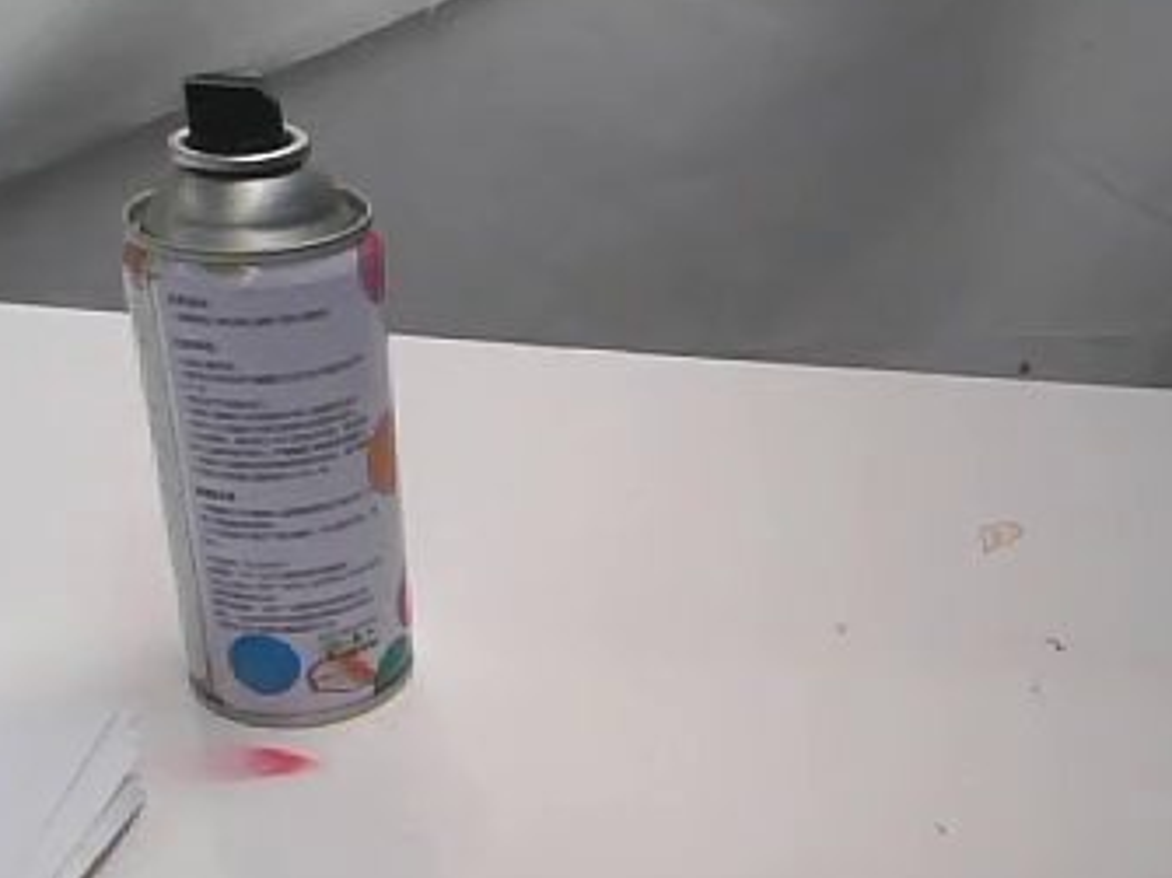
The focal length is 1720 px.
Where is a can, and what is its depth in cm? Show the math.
Position in the image: (253, 260)
Edges: (240, 79), (287, 725)
Size in pixels = √((287 - 240)² + (725 - 79)²) = 648 px
True size ≈ 16.3 cm
Depth = focal length × true size / size in pixels = 1720 × 16.3 / 648 = 43.3 cm
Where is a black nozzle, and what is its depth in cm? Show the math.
Position in the image: (236, 120)
Edges: (187, 113), (281, 113)
Size in pixels = 281 - 187 = 94 px
True size ≈ 2.1 cm
Depth = focal length × true size / size in pixels = 1720 × 2.1 / 94 = 38.4 cm
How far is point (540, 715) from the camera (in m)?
0.47
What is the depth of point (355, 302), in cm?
41.9
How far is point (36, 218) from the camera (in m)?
0.95
